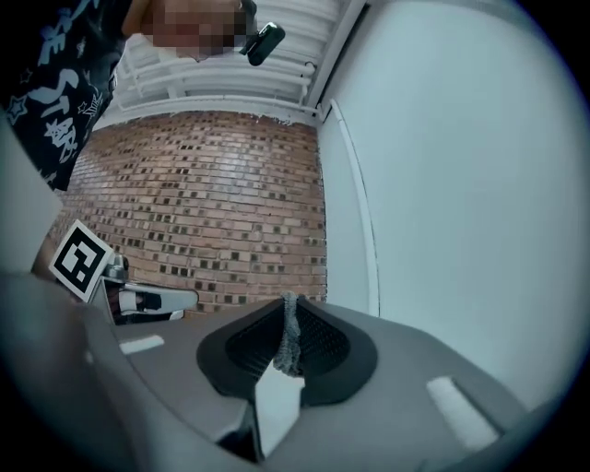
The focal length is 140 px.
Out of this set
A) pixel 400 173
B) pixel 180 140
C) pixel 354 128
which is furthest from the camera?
pixel 180 140

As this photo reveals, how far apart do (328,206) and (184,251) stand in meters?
0.916

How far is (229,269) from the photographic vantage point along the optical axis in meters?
0.699

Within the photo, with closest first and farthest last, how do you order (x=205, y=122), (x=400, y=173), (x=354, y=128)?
1. (x=400, y=173)
2. (x=354, y=128)
3. (x=205, y=122)

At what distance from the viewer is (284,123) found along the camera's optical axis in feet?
3.638

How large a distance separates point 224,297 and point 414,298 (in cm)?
81.5

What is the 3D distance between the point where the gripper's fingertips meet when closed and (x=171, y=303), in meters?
0.131

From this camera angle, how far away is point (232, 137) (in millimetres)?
925

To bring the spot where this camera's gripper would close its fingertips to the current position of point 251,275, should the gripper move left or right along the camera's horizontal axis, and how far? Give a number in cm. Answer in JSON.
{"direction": "left", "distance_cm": 22.5}

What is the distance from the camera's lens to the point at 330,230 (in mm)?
850

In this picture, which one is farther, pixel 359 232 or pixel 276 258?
pixel 276 258

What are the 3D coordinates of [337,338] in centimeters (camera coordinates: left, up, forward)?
(-2.3, -5.7, 6.0)

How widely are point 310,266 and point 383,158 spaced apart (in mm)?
675

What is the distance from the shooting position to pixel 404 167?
0.374 meters

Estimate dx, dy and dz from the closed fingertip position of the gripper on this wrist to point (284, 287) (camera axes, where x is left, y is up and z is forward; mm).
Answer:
(45, -263, 643)

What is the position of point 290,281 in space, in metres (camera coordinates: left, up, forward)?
(0.016, -0.289, 0.767)

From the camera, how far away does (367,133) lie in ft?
1.783

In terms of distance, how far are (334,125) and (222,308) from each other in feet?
4.576

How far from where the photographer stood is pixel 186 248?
66.0cm

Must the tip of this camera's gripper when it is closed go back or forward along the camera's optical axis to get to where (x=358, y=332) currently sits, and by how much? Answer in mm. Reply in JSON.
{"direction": "back", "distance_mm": 49}

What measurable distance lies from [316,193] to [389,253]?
0.676 meters

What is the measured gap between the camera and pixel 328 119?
956mm

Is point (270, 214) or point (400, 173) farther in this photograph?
point (270, 214)

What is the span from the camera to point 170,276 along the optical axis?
59.3 cm

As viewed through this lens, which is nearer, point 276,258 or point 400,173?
point 400,173

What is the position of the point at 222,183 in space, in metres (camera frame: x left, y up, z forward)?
(0.458, 0.307, 0.812)

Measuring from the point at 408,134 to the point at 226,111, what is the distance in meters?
1.474
